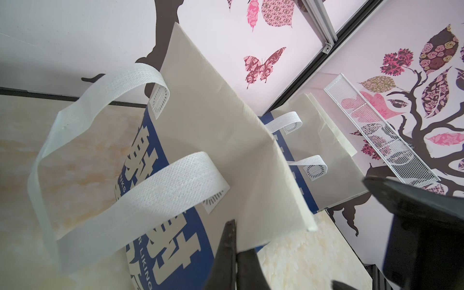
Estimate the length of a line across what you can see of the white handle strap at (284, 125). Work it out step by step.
Physical size ≈ 3.7 cm
Edge pixels: (279, 116), (288, 133)
Apparent size = √((288 − 279)² + (133 − 116)²) = 19 px
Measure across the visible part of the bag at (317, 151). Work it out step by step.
Physical size ≈ 19.6 cm
Edge pixels: (289, 99), (344, 201)
Apparent size = √((344 − 289)² + (201 − 99)²) = 116 px
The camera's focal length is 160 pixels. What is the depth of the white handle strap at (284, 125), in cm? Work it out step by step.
Distance = focal length × physical size / apparent size = 160 × 3.7 / 19 = 31.2 cm
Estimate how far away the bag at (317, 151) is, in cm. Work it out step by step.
Distance = focal length × physical size / apparent size = 160 × 19.6 / 116 = 27.0 cm
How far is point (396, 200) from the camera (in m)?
0.123
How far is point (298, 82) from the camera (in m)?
0.771
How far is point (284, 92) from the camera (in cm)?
81.1
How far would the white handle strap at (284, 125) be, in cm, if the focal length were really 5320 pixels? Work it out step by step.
Distance = focal length × physical size / apparent size = 5320 × 3.7 / 19 = 1036.0 cm
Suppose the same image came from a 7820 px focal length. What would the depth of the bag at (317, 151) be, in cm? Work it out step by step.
Distance = focal length × physical size / apparent size = 7820 × 19.6 / 116 = 1321.3 cm
